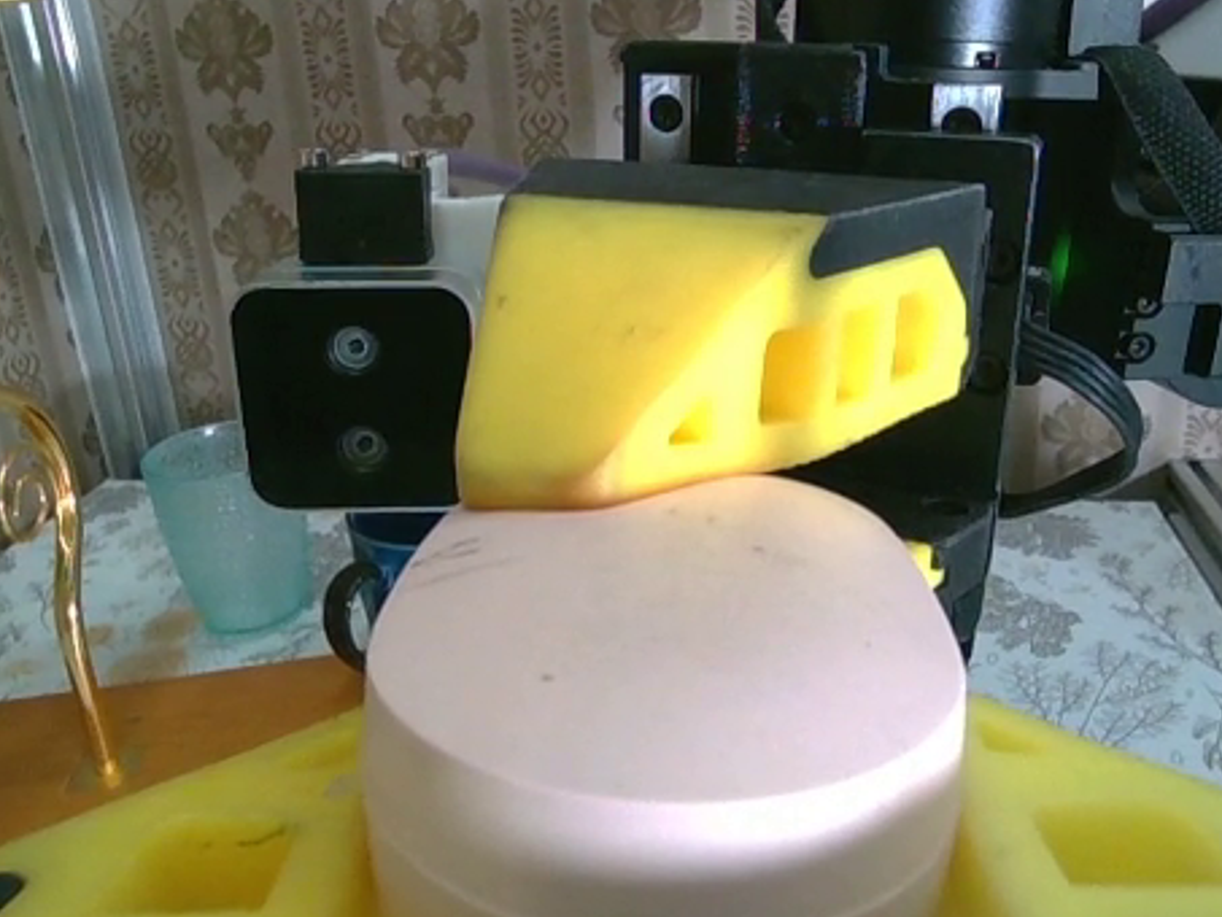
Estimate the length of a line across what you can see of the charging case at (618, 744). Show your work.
True size ≈ 3.6 cm
Edges: (362, 744), (961, 744)
Size in the image = 961 − 362 = 599 px
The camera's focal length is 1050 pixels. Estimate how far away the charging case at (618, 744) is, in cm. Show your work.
Depth = focal length × true size ÷ size in the image = 1050 × 3.6 ÷ 599 = 6.3 cm
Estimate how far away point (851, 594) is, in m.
0.074
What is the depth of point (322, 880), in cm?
6.3
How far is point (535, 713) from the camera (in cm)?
6.0
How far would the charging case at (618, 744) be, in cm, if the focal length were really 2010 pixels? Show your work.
Depth = focal length × true size ÷ size in the image = 2010 × 3.6 ÷ 599 = 12.1 cm
